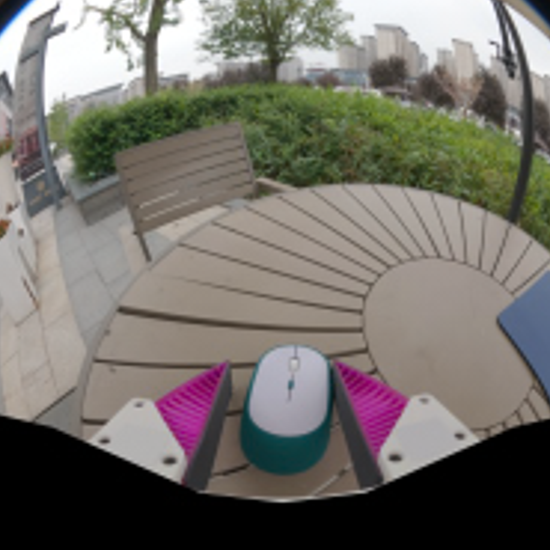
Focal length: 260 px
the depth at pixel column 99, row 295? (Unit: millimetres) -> Roughly 1373 millimetres from the viewpoint.
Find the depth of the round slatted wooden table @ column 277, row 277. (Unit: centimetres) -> About 29.4 centimetres.
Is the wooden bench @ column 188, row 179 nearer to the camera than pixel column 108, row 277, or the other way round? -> Should be the wooden bench @ column 188, row 179.
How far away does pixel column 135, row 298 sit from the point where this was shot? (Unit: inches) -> It's 10.8 inches away.
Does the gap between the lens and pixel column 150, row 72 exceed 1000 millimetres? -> Yep.
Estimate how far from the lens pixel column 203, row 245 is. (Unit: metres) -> 0.357 metres or so.
